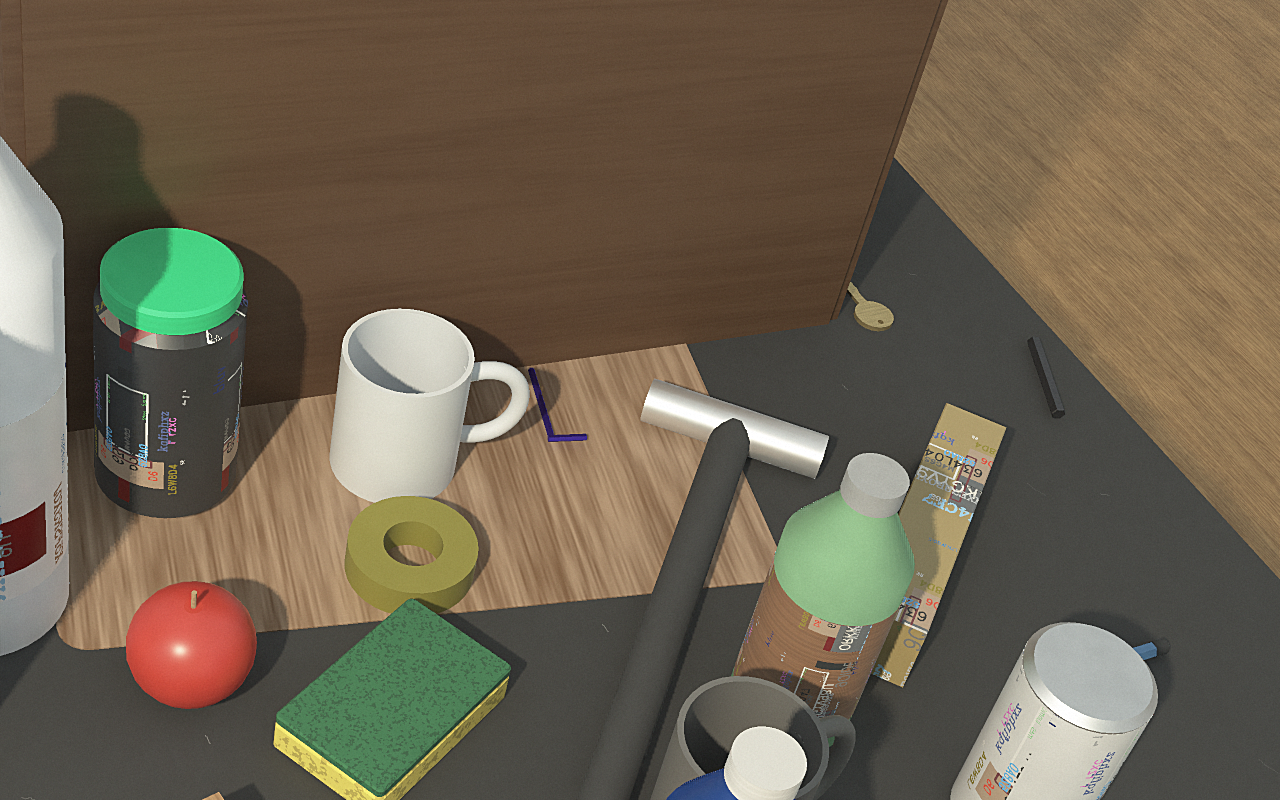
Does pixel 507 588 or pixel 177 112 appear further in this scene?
pixel 507 588

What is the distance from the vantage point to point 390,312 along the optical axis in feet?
3.365

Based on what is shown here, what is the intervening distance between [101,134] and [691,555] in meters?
0.376

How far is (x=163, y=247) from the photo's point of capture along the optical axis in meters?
0.931

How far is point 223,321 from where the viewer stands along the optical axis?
0.919 meters

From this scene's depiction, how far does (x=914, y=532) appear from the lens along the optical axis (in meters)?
1.033

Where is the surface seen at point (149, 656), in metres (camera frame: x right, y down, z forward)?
(-0.230, 0.121, 0.876)

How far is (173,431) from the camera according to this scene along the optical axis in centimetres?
94.6

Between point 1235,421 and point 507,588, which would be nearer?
point 507,588

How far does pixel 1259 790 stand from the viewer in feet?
3.302

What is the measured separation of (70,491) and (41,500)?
13.7 centimetres

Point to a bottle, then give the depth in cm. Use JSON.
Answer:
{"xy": [833, 590], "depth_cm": 88.3}

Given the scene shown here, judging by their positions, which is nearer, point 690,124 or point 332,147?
point 332,147

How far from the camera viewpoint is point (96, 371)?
3.098 feet

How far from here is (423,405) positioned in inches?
38.80

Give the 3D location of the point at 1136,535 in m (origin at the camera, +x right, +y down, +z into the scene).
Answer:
(0.303, 0.083, 1.137)

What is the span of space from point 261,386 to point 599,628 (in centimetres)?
24.2

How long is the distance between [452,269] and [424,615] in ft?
0.701
